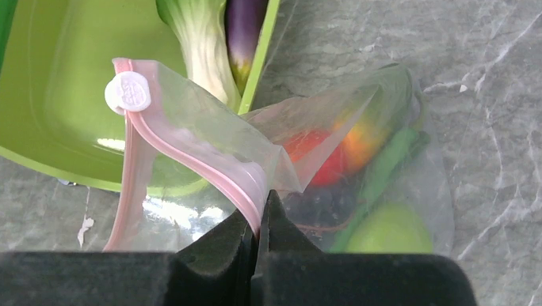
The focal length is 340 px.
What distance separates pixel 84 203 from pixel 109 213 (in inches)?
1.31

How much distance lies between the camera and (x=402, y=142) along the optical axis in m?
0.357

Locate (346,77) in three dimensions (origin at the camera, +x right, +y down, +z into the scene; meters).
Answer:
(0.083, -0.083, 0.374)

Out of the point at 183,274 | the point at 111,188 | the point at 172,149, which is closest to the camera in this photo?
the point at 183,274

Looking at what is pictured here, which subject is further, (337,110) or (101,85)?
(101,85)

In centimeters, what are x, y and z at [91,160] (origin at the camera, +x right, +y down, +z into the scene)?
(-19.2, 0.8, 36.9)

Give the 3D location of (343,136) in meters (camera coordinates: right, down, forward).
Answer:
(0.073, -0.017, 0.347)

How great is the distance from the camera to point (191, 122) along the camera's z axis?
148mm

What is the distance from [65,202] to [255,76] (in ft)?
0.890

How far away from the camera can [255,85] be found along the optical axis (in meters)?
0.300

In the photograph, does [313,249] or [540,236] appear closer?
[313,249]

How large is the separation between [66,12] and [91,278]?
47.2 centimetres

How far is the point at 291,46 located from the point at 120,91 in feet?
0.935

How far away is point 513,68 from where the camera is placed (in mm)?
357

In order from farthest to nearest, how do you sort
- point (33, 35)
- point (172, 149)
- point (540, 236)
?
point (33, 35)
point (540, 236)
point (172, 149)

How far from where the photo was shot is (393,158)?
35.4 centimetres

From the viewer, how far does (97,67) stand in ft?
1.318

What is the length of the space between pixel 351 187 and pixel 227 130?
0.214 m

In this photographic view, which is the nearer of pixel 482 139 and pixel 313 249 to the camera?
pixel 313 249

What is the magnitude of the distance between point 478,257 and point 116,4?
488mm

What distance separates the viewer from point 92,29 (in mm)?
407

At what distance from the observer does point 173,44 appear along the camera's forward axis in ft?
1.292

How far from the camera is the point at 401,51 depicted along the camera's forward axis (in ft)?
1.216
